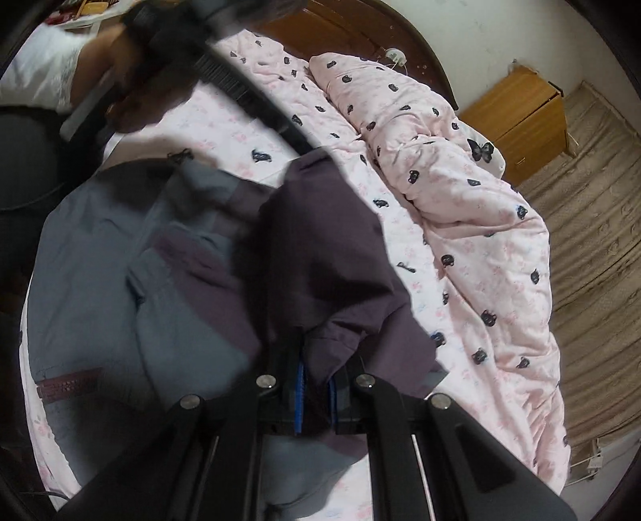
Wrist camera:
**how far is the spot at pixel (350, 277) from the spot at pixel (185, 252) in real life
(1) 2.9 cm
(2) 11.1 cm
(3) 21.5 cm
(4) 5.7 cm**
2

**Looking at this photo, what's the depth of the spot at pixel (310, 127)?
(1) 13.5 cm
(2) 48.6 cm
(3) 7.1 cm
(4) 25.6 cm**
2

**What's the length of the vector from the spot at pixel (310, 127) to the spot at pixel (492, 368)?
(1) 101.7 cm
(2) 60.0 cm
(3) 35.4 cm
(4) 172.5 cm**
2

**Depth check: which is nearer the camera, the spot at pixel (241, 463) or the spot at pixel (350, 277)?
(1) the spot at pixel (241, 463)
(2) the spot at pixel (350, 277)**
1

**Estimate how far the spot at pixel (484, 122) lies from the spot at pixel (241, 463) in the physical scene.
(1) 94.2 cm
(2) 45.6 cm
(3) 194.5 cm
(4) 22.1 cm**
3

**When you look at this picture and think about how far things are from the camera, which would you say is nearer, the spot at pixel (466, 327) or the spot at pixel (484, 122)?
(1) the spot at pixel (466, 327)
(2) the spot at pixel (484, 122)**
1

